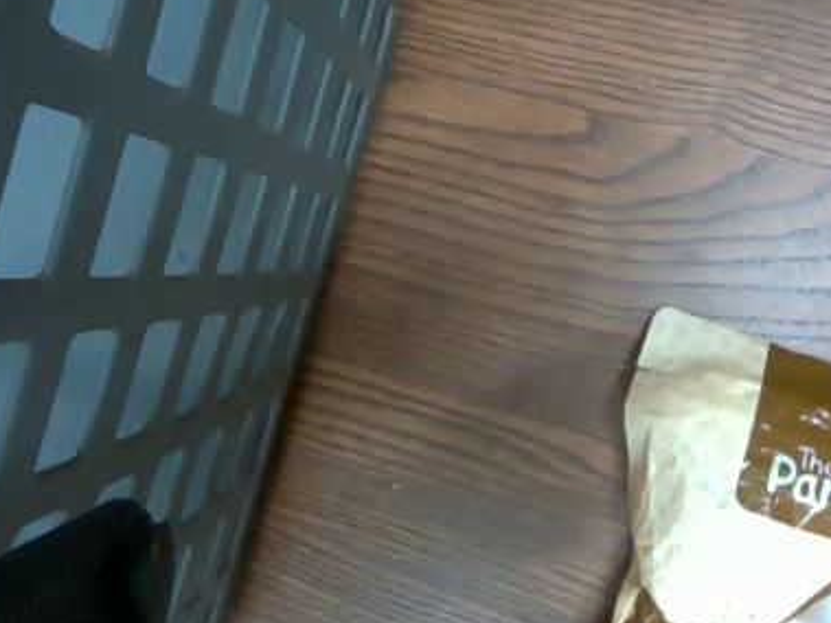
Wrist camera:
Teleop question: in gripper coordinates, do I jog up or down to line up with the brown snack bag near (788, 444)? Down
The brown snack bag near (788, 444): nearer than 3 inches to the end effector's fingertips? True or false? False
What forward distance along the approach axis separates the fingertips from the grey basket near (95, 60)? About 4.8 centimetres
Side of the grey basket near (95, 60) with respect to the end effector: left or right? Left
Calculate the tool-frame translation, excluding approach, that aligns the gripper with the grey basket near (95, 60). 6.4 centimetres left and 5.6 centimetres up
